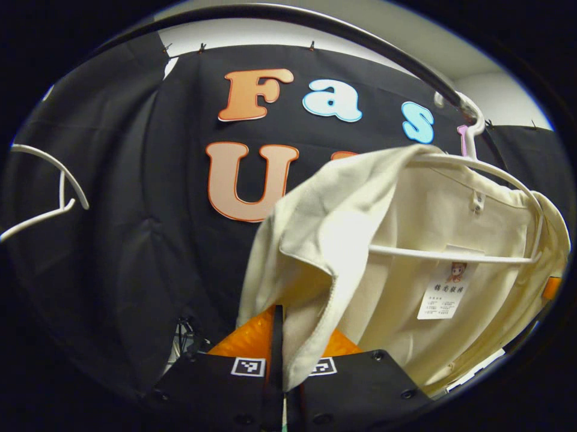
Q: How far away does the surface at (425, 210) sit from the point where this was shot? A rough figure will do. Answer in a sentence.
A: The surface at (425, 210) appears at a camera distance of 14 cm.
Q: From where this photo was taken, how far away is the surface at (193, 239)? A rough figure will do. Answer in a sentence.
A: The camera is separated from the surface at (193, 239) by 72 cm.
Q: Work out whether the surface at (325, 126) or the surface at (365, 312) is the more distant one. Answer in a sentence.
A: From the camera's viewpoint, the farther of the surface at (325, 126) and the surface at (365, 312) is the surface at (325, 126).
